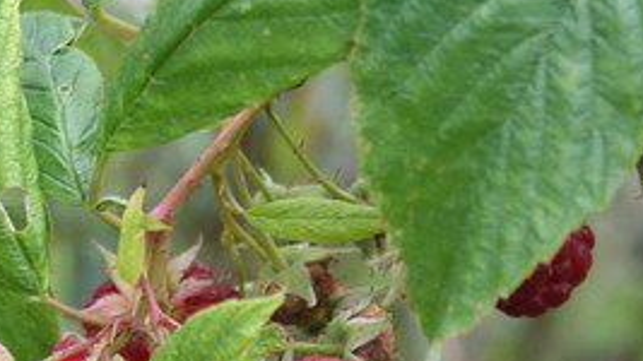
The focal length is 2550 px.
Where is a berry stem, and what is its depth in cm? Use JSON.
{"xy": [203, 164], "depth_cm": 27.3}
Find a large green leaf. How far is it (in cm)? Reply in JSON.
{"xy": [526, 42], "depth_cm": 24.0}
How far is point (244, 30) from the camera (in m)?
0.253
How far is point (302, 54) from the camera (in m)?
0.250
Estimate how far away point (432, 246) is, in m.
0.244
